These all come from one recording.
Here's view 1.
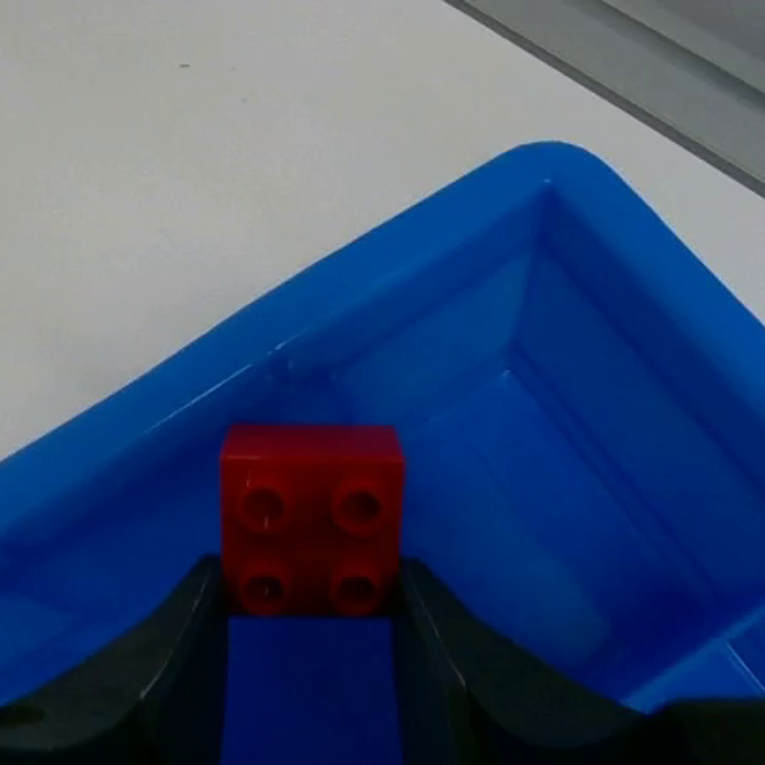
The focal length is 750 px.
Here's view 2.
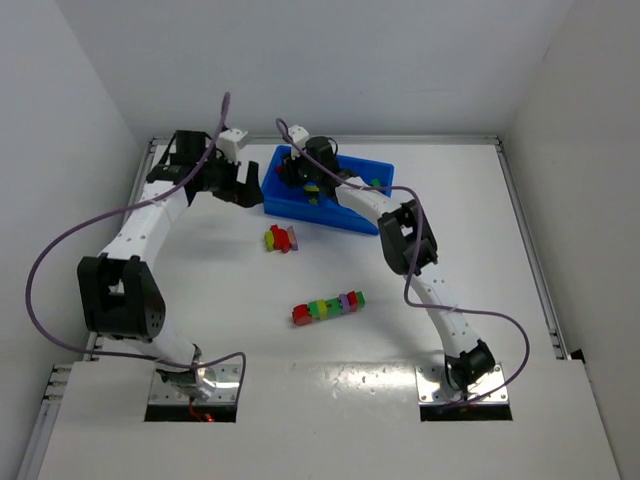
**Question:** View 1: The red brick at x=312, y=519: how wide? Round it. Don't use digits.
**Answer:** Three centimetres

